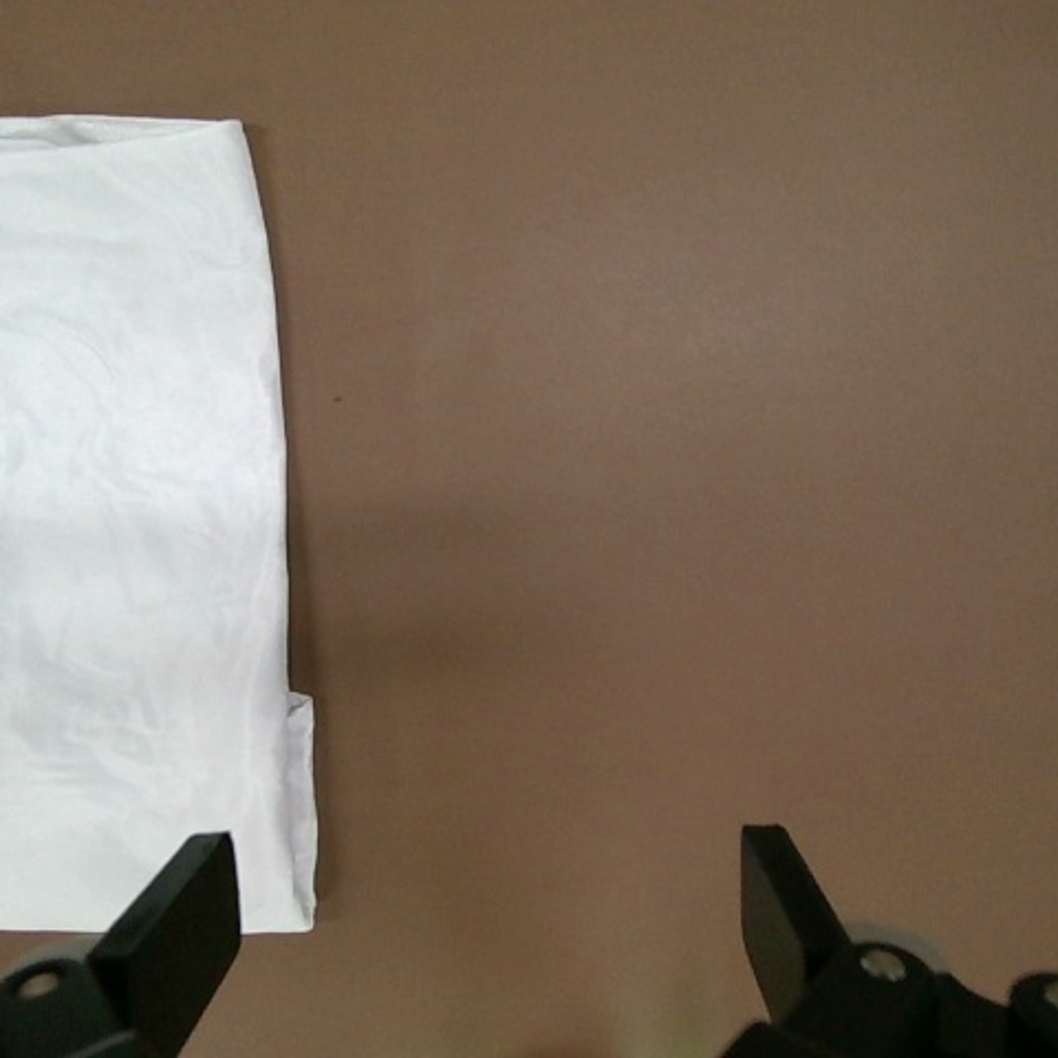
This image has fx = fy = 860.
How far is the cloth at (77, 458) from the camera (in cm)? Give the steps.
Real span ≈ 60.4 cm
Opposite edges: (77, 117), (77, 931)
Apparent span = 931 - 117 = 814 px
Depth = focal length * real span / apparent span = 860 * 60.4 / 814 = 63.8 cm
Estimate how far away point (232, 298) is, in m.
0.599
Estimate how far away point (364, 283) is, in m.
0.603
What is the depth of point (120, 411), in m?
0.610
